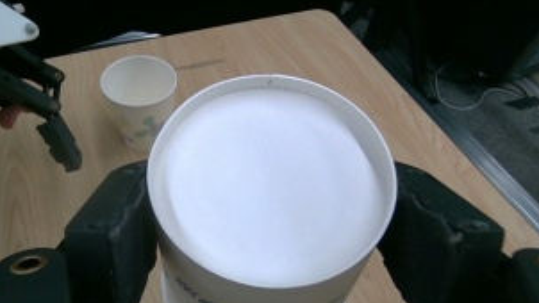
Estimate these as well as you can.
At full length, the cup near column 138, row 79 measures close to 0.096 metres.
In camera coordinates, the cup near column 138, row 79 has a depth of 0.404 metres.
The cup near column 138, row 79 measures 0.059 metres across.
